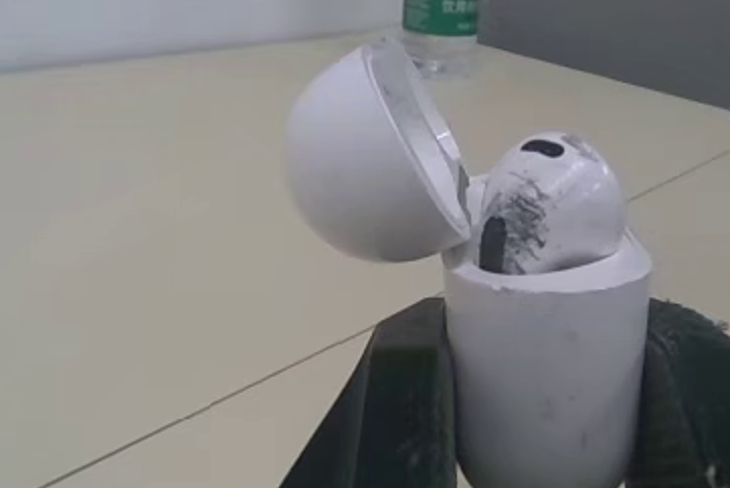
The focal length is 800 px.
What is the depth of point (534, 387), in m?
0.073
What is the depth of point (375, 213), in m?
0.072
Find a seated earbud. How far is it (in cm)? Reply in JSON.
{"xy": [546, 201], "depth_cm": 7.2}
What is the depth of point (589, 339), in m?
0.070
